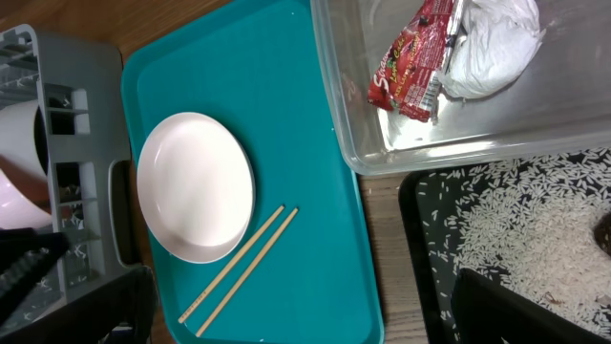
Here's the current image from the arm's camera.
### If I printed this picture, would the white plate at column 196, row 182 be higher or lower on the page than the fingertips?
Higher.

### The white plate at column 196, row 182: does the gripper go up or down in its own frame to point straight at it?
Down.

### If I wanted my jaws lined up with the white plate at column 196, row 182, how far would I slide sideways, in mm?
141 mm to the left.

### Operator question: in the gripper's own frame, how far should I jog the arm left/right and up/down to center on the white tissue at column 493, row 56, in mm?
139 mm to the right, 54 mm up.

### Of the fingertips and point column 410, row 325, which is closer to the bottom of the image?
Point column 410, row 325.

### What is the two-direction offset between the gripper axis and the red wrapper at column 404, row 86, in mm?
88 mm to the right, 26 mm up.

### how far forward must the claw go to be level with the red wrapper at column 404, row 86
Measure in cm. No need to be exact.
21 cm.

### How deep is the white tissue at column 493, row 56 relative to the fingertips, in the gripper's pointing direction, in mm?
169 mm.

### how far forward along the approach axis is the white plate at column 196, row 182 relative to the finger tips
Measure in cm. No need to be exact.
29 cm.

